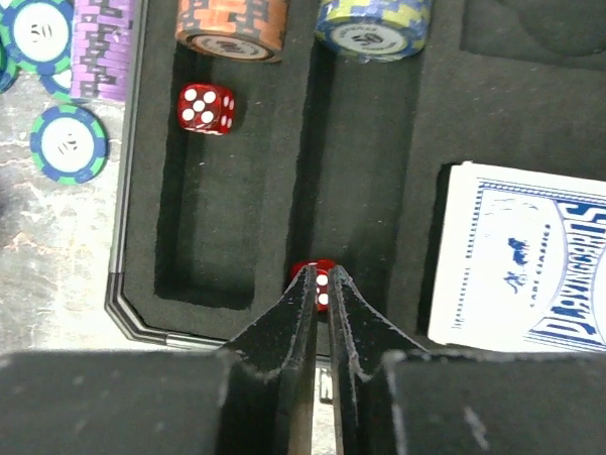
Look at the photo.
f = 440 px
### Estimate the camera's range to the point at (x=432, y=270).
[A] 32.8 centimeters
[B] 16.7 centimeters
B

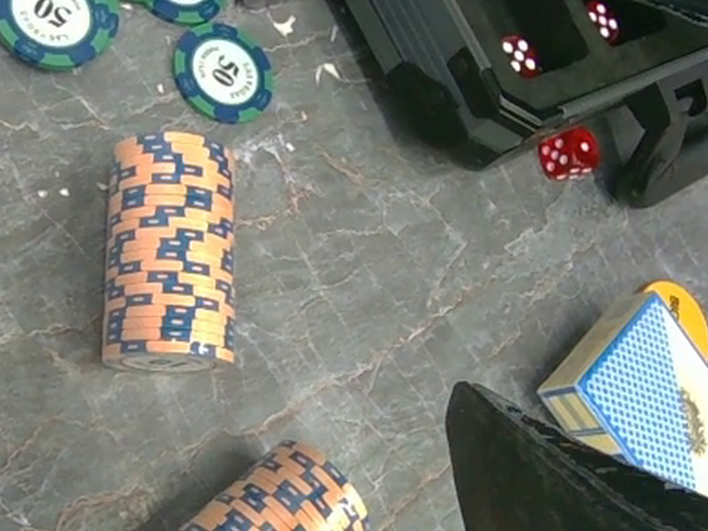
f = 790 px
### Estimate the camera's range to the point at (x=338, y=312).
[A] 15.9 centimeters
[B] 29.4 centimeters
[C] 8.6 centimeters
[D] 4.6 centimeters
B

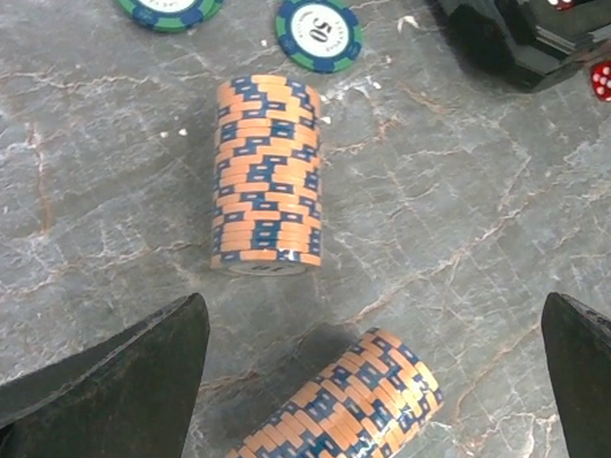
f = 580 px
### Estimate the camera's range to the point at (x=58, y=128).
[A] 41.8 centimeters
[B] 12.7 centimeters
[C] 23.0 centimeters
C

